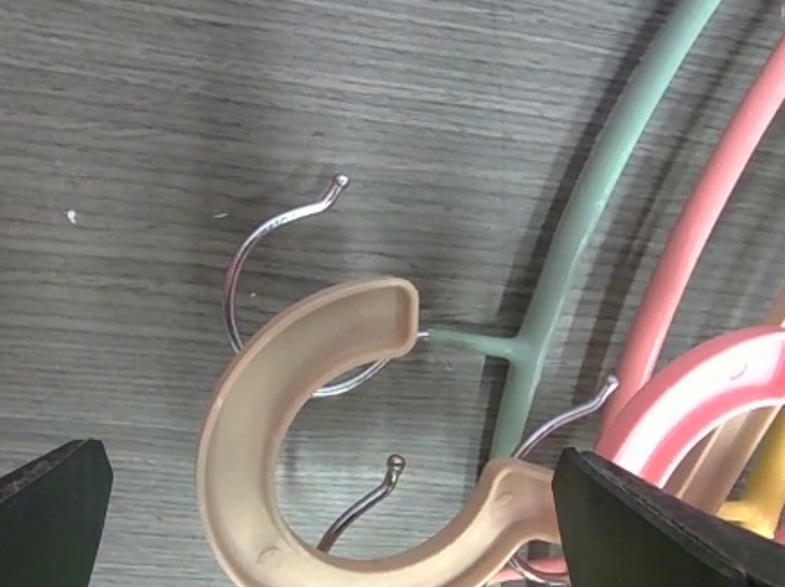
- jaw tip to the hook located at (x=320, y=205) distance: 69 millimeters
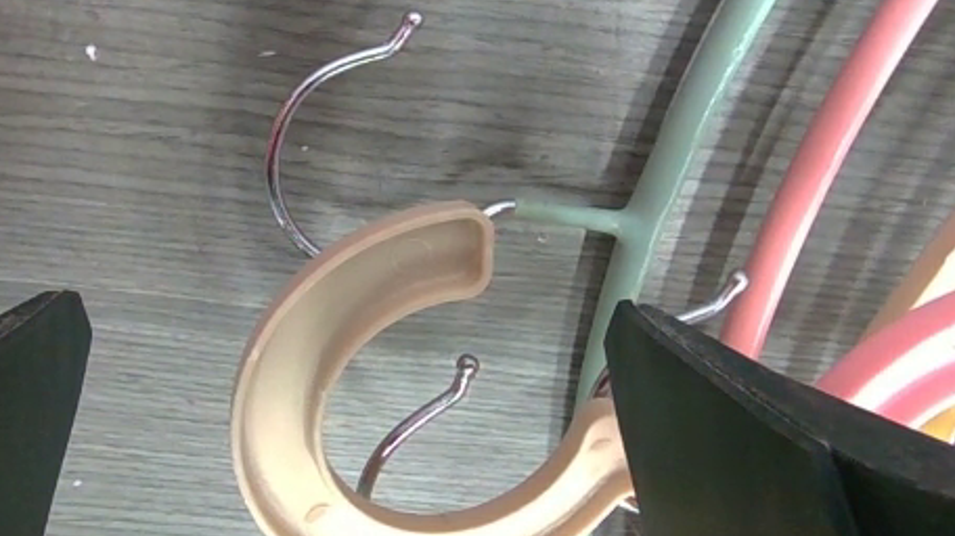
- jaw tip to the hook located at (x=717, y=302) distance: 109 millimeters
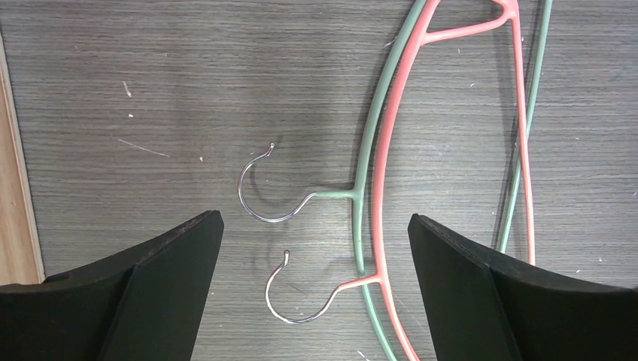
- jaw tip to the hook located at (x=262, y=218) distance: 101 millimeters
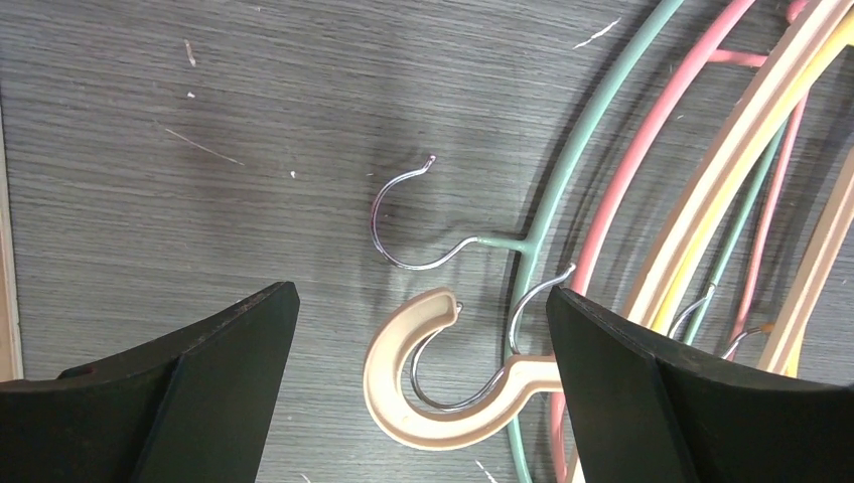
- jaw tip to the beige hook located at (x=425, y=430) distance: 75 millimeters
